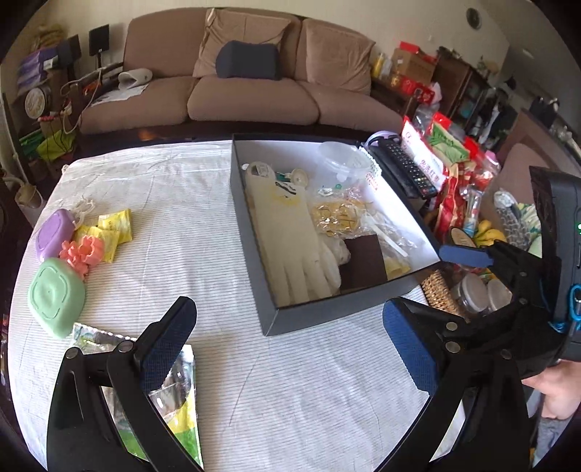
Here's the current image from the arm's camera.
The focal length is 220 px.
Question: For pixel (272, 377) and pixel (286, 164), whose distance to the camera is larger?
(A) pixel (272, 377) (B) pixel (286, 164)
Answer: (B) pixel (286, 164)

Question: distance camera pixel (438, 269)
(A) 20.0 in (B) 12.5 in
Answer: (B) 12.5 in

Question: Can you see whether pixel (193, 350) or pixel (283, 170) is farther from the camera?
(A) pixel (193, 350) (B) pixel (283, 170)
Answer: (B) pixel (283, 170)

